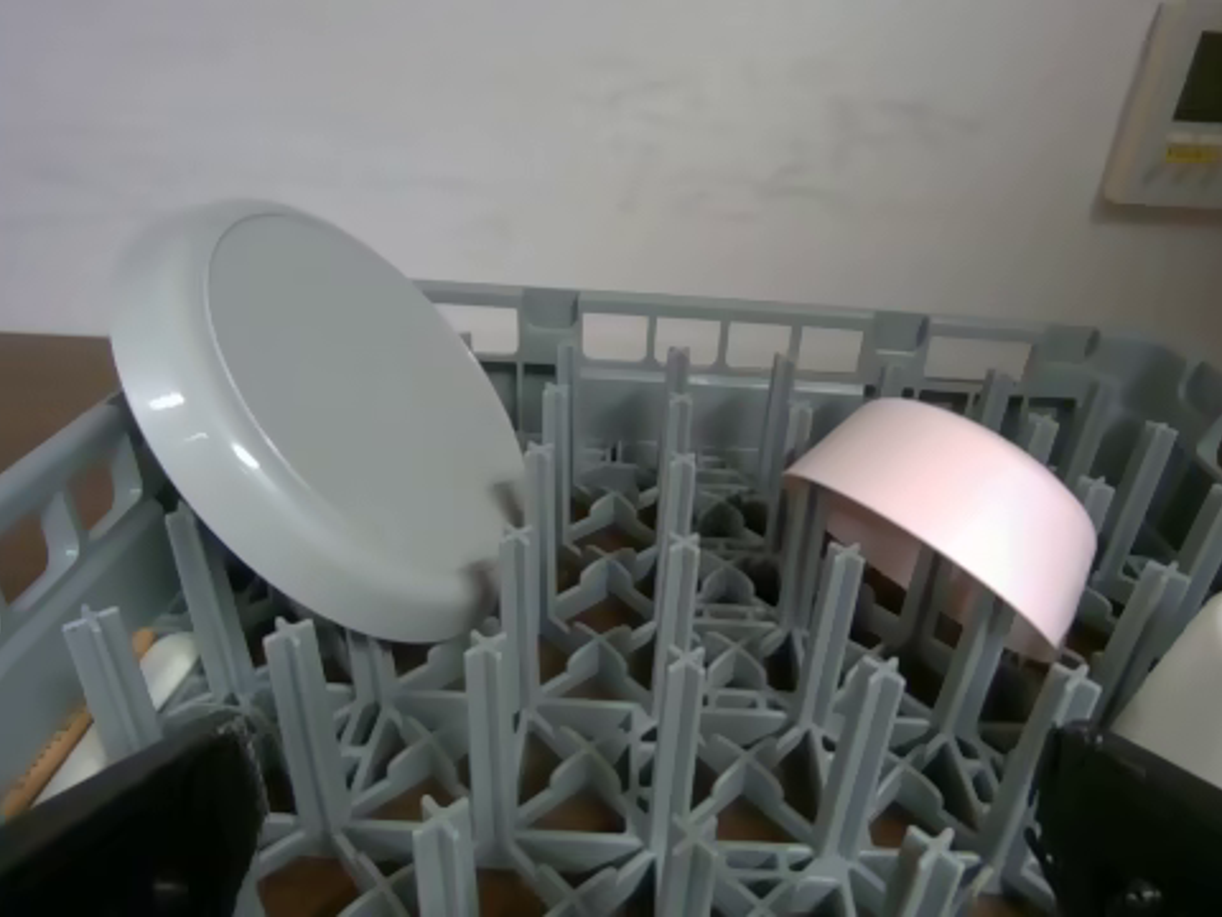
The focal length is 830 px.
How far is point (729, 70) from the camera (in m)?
0.503
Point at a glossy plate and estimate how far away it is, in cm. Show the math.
Location: (329, 421)
Edges: (141, 235), (477, 572)
Size in the image = sqrt((477 - 141)^2 + (572 - 235)^2) = 476 px
True size: about 15.3 cm
Depth = focal length * true size / size in the image = 830 * 15.3 / 476 = 26.7 cm
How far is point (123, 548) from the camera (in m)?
0.311
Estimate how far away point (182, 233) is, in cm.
25.7
